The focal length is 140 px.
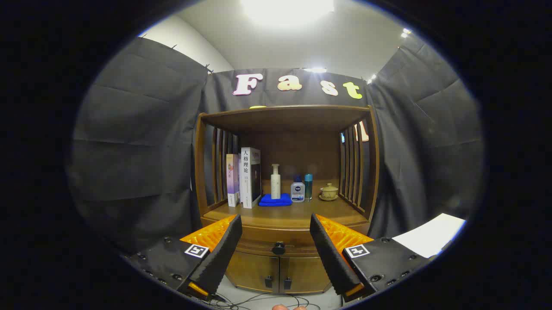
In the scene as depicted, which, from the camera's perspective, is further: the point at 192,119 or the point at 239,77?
the point at 239,77

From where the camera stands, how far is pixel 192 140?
0.915 metres

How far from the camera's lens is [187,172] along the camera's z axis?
33.06 inches

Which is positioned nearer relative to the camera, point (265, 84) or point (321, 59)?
point (265, 84)

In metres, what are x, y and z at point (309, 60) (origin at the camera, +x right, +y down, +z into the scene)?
(0.588, -2.267, 2.051)

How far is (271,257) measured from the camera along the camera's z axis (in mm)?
346

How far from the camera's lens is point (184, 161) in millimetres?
837

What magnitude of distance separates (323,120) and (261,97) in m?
0.950

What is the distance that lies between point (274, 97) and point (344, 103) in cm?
71.0

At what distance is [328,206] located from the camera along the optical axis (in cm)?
51.7

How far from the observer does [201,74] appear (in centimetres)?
103.5

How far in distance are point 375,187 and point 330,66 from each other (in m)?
2.976

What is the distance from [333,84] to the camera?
125.0cm

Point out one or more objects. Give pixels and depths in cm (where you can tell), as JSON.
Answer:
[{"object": "white sheet", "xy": [431, 239]}, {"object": "folded blue cloth", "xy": [269, 202], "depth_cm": 54.6}, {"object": "wooden cabinet", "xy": [284, 129], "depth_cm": 62.3}, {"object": "dark round knob", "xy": [278, 248], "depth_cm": 32.2}, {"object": "white pump bottle", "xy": [275, 181], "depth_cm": 60.8}, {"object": "small squat bottle", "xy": [298, 191], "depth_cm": 58.3}]

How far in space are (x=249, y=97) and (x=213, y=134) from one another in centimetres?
88.7

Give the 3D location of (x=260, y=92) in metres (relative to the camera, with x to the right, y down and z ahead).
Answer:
(-0.186, -0.754, 1.212)

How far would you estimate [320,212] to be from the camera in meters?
0.458

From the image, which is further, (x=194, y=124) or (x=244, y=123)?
(x=194, y=124)
